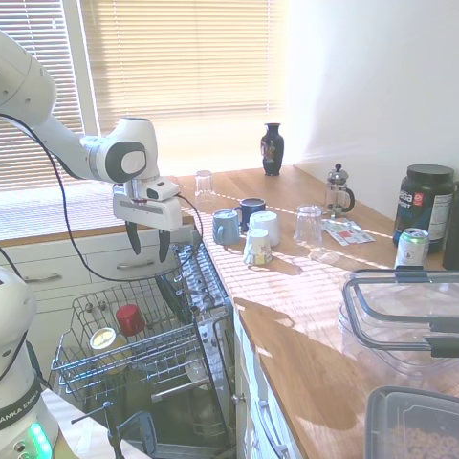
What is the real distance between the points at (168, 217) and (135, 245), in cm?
17.0
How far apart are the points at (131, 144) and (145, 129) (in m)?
0.066
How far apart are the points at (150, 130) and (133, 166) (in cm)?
10.5
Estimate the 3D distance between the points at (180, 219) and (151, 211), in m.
0.071
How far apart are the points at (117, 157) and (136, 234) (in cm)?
27.5
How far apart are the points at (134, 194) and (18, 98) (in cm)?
35.0
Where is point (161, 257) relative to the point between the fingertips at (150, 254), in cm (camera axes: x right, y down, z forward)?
3.2, 0.5, -3.5
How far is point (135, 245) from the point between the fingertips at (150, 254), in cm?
4.8
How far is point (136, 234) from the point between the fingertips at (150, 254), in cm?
6.4
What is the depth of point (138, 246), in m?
0.988
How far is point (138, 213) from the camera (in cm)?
91.8
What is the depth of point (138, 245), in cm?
98.7
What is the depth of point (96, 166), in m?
0.763
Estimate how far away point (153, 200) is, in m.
0.859
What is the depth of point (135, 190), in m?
0.861
